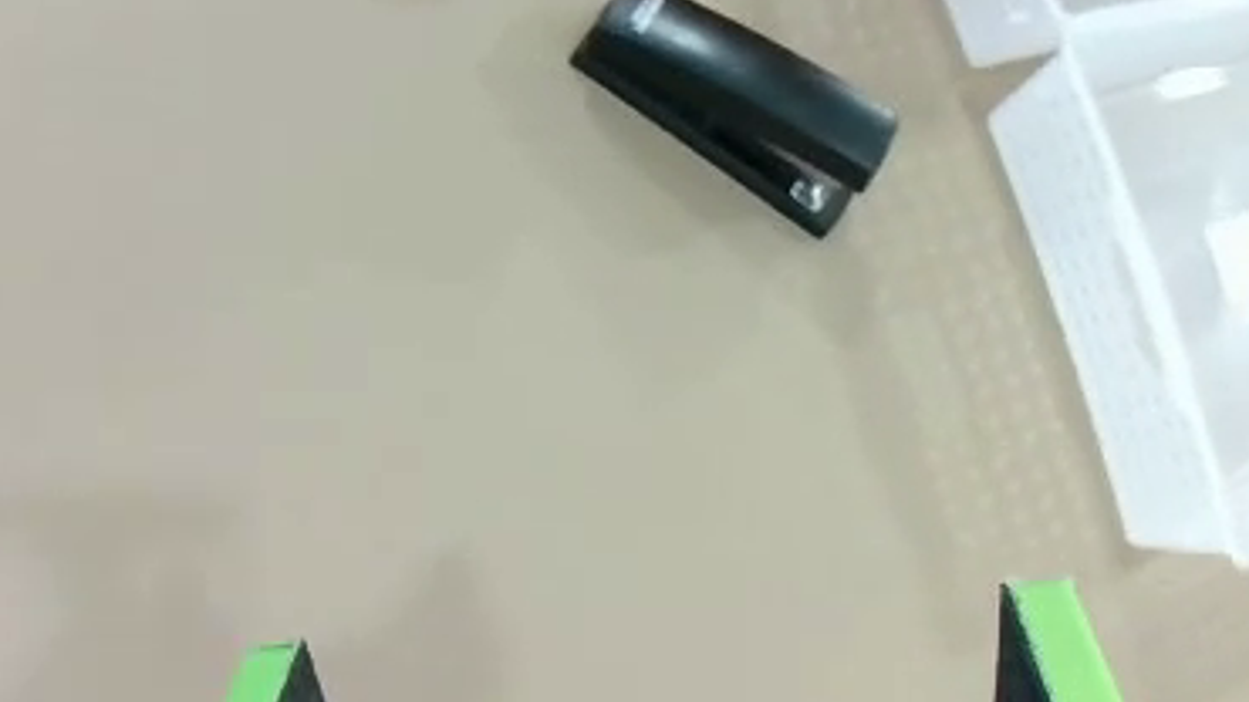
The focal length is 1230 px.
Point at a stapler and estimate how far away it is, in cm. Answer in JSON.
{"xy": [734, 102], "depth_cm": 42.2}
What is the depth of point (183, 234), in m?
0.412
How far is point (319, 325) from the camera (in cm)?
41.7
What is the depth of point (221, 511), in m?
0.396
